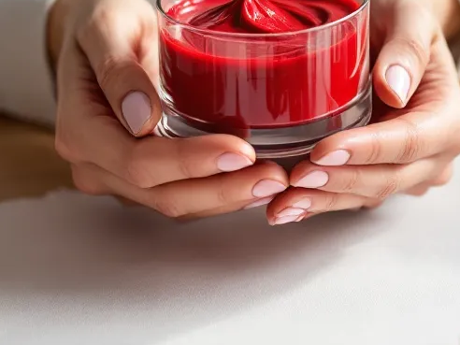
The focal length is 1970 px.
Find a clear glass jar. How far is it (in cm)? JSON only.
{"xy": [266, 64], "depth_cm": 80.0}
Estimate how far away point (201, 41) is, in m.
0.806
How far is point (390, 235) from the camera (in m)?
0.866
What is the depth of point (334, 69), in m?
0.814
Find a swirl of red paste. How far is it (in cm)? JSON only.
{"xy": [262, 7], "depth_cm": 82.5}
